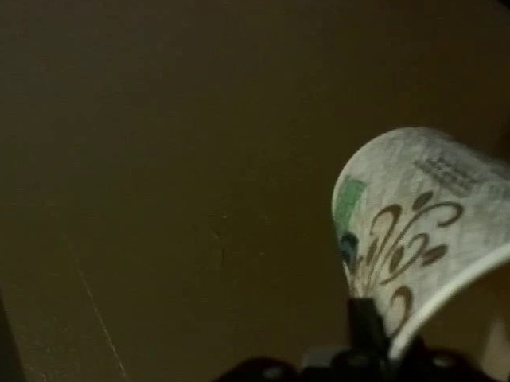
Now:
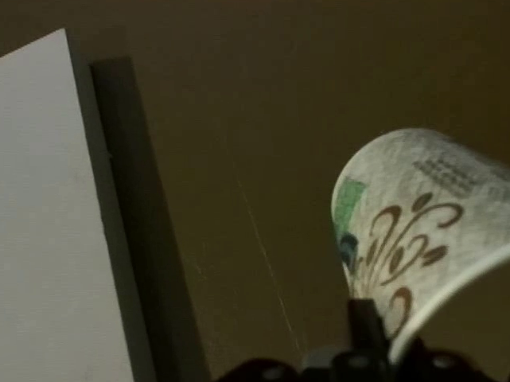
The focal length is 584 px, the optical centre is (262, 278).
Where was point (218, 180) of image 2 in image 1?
[59, 278]
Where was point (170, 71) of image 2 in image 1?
[1, 168]
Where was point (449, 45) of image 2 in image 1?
[276, 132]
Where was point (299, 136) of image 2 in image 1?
[141, 226]
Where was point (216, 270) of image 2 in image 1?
[62, 376]
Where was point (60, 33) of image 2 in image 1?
out of view
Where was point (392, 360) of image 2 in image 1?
on the gripper
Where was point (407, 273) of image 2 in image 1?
moved
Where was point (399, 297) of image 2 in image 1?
on the gripper
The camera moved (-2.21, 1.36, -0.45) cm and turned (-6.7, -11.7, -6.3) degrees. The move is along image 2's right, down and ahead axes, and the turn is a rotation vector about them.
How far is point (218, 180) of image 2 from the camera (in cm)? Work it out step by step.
Match in image 1: (59, 278)
Lens distortion: small
Without the rotation = (59, 278) rotated by (6.7, 11.7, 6.3) degrees = (189, 196)
Shift in x = 189 - 218 = -29 px
Pixels from centre = 189 - 262 = -73 px
Depth = (focal length × move right - pixels from centre × move ahead) / shift = (584 × (-2.21) - (-73) × (-0.45)) / (-29) = (-1290.64 - 32.85) / (-29) = -1323.49 / (-29) = 45.6 cm
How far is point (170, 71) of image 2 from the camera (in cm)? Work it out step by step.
Match in image 1: (1, 168)
Lens distortion: small
Without the rotation = (1, 168) rotated by (6.7, 11.7, 6.3) degrees = (145, 84)
Shift in x = 145 - 170 = -25 px
Pixels from centre = 145 - 262 = -117 px
Depth = (focal length × move right - pixels from centre × move ahead) / shift = (584 × (-2.21) - (-117) × (-0.45)) / (-25) = (-1290.64 - 52.65) / (-25) = -1343.29 / (-25) = 53.7 cm
